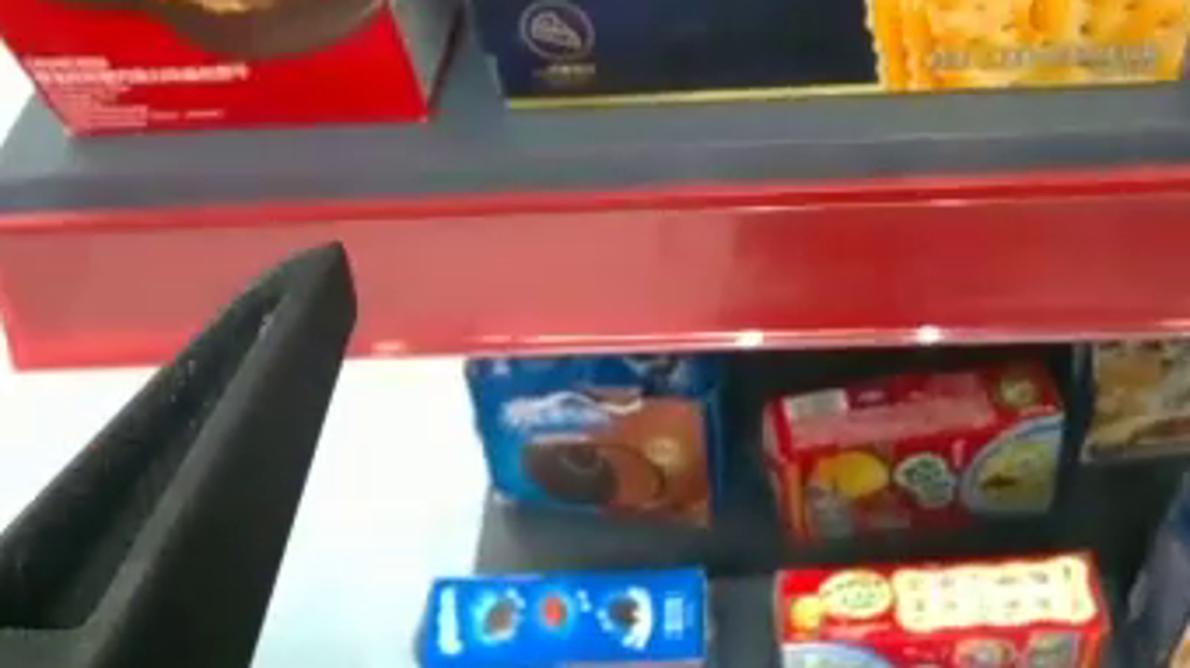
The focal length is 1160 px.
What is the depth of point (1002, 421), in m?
0.574
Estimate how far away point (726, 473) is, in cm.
64.8
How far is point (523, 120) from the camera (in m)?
0.280
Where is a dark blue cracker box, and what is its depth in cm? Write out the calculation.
Position in the image: (561, 655)
Endpoints: (418, 660), (708, 650)
Size in the image = √((708 - 418)² + (660 - 650)²) = 290 px
Actual size ≈ 13.9 cm
Distance = focal length · actual size / size in the image = 1160 · 13.9 / 290 = 55.6 cm
